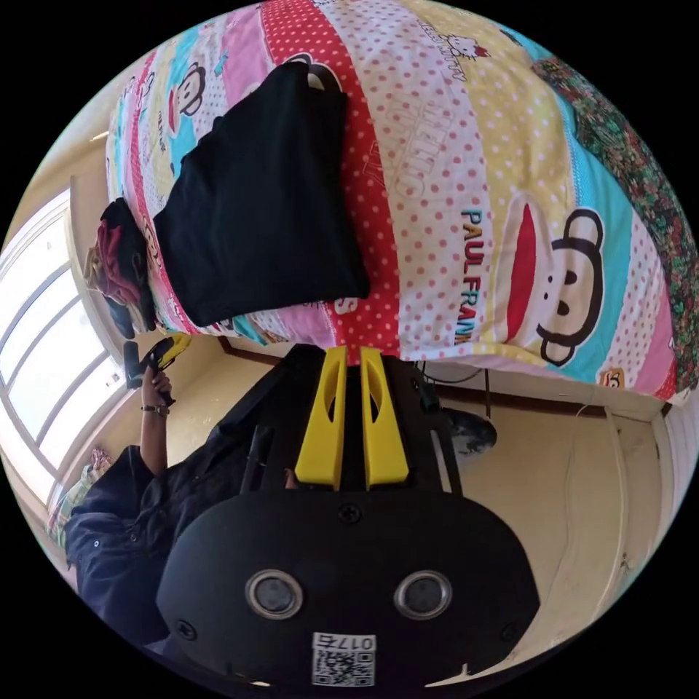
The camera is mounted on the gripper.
Along the viewing direction, how far away is the surface at <320, 461>, in cm? Leave out the unit.
6.3
Please give distance of the surface at <504, 214> from the surface at <166, 319>. Use cm. Leave out the unit.
100.1
What depth would a depth sensor at the camera report for the surface at <476, 324>, in cm? Leave out the unit.
20.6
Next: the surface at <166, 319> or the surface at <299, 322>, which is closer to the camera?
surface at <299, 322>
Can you see whether the surface at <504, 214> or the surface at <208, 302> is farther from the camera?
surface at <208, 302>
What distance separates the surface at <169, 295> from the camera, in cm? Leave out the unit.
48.1
How far is the surface at <169, 295> to the surface at <299, 322>, in cm? Leave out the unit.
53.8
